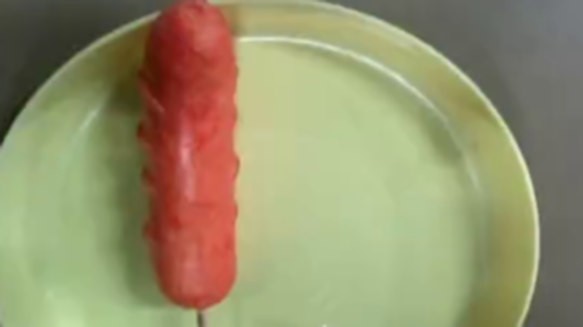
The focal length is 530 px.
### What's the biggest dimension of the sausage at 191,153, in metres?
0.085 m

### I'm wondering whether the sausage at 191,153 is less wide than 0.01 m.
no

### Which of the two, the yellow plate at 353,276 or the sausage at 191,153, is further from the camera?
the yellow plate

